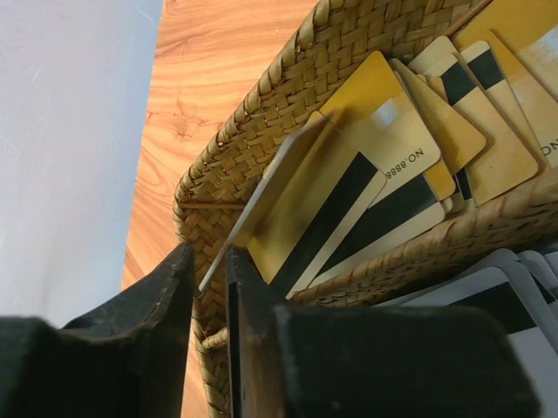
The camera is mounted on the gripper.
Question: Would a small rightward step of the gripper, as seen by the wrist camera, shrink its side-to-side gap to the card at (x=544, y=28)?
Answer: yes

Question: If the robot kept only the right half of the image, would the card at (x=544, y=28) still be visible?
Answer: yes

